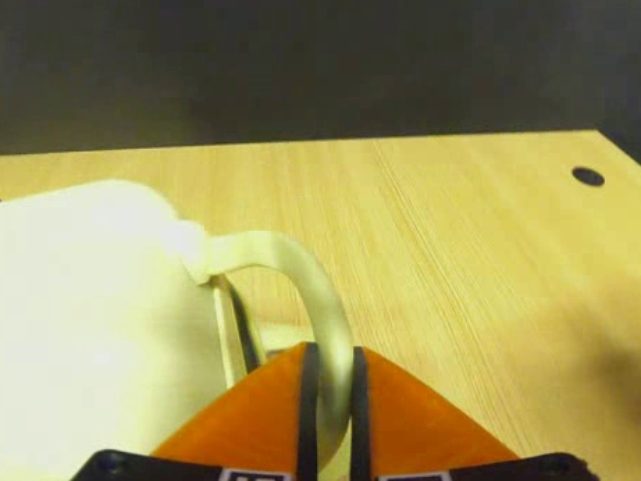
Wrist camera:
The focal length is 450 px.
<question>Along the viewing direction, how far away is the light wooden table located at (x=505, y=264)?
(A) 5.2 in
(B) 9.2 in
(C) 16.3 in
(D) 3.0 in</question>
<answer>C</answer>
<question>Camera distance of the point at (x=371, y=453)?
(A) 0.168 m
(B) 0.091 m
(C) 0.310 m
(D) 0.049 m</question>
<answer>B</answer>
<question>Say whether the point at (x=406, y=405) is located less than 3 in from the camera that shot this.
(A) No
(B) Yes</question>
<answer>A</answer>
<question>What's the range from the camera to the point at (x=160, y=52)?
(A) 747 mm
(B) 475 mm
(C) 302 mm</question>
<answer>B</answer>
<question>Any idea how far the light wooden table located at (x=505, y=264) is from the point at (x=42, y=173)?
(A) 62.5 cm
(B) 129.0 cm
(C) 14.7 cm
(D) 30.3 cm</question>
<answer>A</answer>
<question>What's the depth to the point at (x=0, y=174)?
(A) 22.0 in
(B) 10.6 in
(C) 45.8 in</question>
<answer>A</answer>
